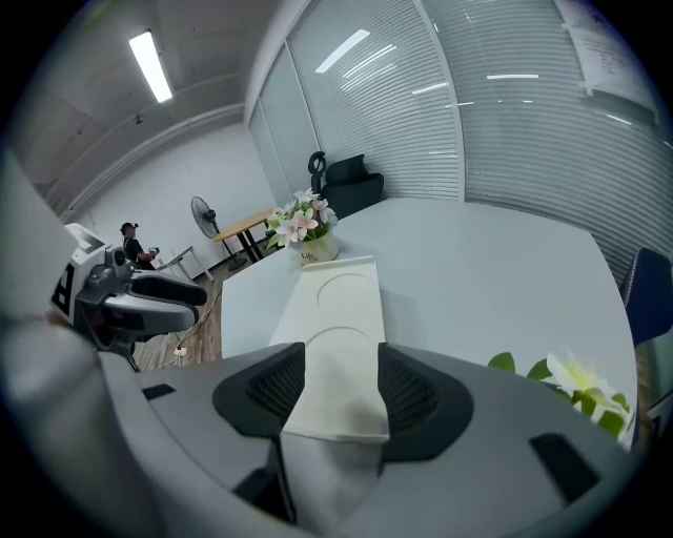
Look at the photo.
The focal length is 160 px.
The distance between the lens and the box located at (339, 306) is 203 millimeters.
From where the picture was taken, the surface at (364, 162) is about 926 millimeters away.
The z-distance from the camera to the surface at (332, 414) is 100 millimeters.
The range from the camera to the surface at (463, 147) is 467 millimeters.
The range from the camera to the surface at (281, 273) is 465 millimeters.
